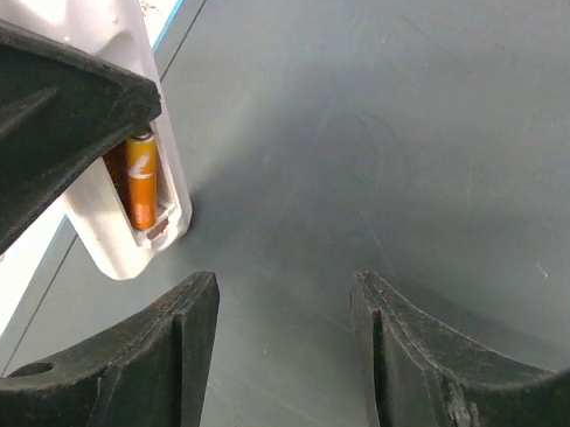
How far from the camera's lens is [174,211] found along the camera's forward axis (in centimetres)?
19.7

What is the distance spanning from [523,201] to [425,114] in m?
0.046

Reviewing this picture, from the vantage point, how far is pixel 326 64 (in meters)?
0.192

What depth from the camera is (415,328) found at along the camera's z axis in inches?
3.62

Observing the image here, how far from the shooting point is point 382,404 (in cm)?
9.6

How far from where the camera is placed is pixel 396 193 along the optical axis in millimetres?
168

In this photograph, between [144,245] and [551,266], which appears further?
[144,245]

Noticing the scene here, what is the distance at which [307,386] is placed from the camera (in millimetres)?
178

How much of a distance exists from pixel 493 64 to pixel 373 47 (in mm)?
47

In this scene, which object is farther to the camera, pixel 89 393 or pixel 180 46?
pixel 180 46

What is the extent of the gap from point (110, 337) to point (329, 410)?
4.24 inches

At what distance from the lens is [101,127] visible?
0.137 meters

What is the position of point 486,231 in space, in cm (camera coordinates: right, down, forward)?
(6.7, 0.6, 14.9)

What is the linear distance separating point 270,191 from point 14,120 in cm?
10.7

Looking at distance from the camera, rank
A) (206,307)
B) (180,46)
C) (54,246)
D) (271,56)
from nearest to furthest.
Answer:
1. (206,307)
2. (271,56)
3. (180,46)
4. (54,246)

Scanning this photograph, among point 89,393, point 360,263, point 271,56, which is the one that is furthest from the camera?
point 271,56

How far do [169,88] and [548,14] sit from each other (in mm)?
176

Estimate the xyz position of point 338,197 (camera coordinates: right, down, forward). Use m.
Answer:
(0.021, -0.006, 0.181)

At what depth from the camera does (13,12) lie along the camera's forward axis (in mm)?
115

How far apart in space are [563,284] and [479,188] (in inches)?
1.56

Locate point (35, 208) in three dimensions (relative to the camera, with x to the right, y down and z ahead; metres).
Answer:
(-0.065, -0.001, 0.122)

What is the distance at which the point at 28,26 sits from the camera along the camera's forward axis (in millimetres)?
119

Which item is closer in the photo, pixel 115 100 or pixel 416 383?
pixel 416 383
